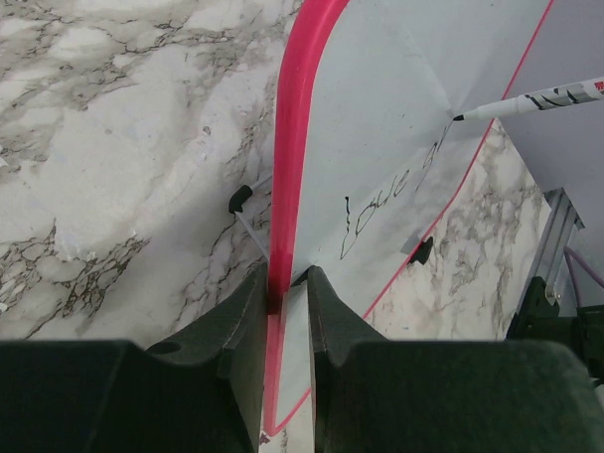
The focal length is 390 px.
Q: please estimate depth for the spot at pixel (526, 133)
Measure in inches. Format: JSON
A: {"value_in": 25.8}
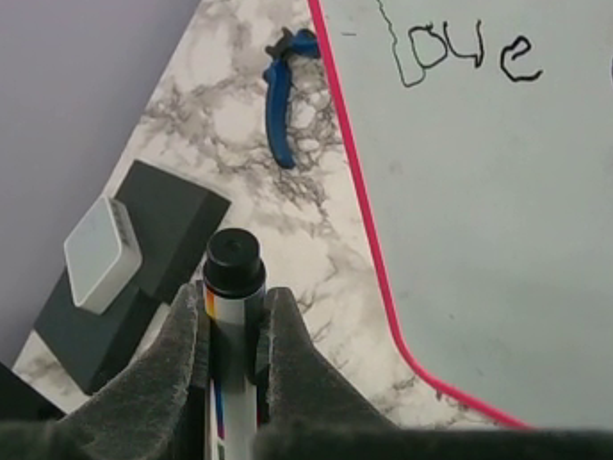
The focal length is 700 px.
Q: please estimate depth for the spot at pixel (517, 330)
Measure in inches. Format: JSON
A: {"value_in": 11.1}
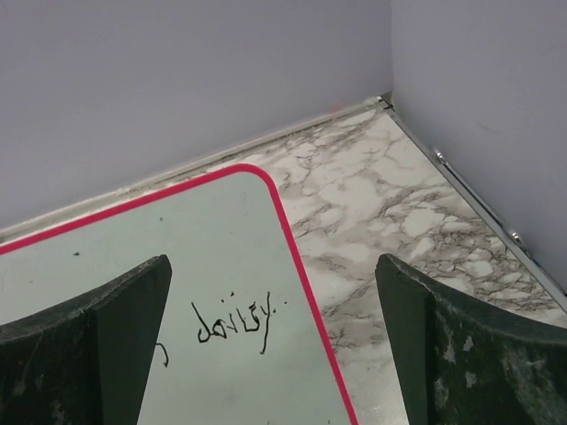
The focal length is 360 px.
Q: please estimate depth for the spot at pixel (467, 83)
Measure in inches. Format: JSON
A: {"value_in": 18.7}
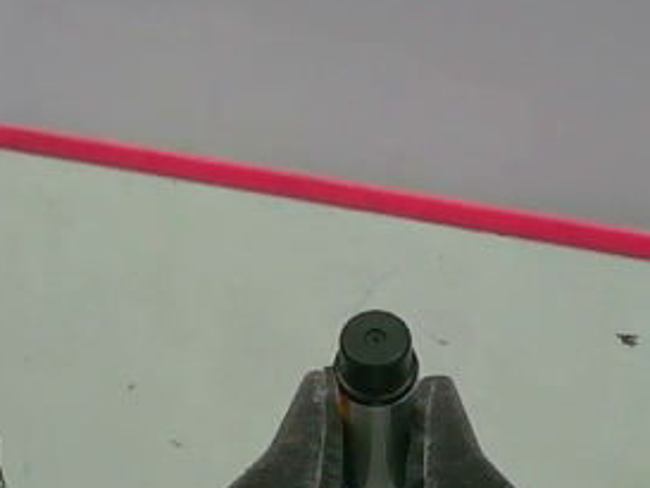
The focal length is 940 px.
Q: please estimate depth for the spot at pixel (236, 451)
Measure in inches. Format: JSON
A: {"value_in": 8.8}
